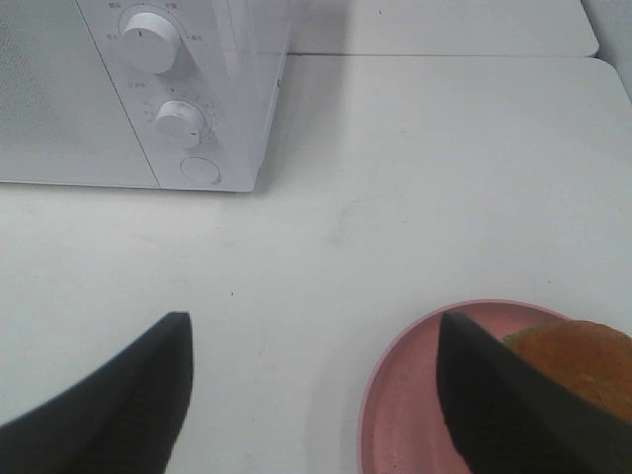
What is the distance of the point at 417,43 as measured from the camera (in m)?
0.632

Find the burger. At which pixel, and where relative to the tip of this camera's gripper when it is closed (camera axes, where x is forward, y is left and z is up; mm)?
[583,364], offset (146, -142, -47)

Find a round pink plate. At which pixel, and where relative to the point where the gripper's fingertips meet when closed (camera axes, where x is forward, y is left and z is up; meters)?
(405, 409), offset (0.234, -0.064, -0.106)

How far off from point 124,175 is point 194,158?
78 millimetres

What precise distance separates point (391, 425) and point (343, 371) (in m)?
0.051

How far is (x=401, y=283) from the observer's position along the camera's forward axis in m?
0.419

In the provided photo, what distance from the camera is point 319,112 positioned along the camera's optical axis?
22.09 inches

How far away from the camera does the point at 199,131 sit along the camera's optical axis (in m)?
0.393

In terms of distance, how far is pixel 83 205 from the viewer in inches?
19.29

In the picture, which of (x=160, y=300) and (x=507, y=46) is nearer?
(x=160, y=300)

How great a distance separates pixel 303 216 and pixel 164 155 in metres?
0.137

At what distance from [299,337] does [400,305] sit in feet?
0.284

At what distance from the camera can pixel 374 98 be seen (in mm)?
571

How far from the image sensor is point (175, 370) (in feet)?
0.339

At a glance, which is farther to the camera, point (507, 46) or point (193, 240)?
point (507, 46)

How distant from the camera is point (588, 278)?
41.4 cm

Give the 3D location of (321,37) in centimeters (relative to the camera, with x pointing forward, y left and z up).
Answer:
(64.9, -0.7, 23.7)

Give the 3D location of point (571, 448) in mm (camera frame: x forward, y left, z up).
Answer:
(67, -34, -31)
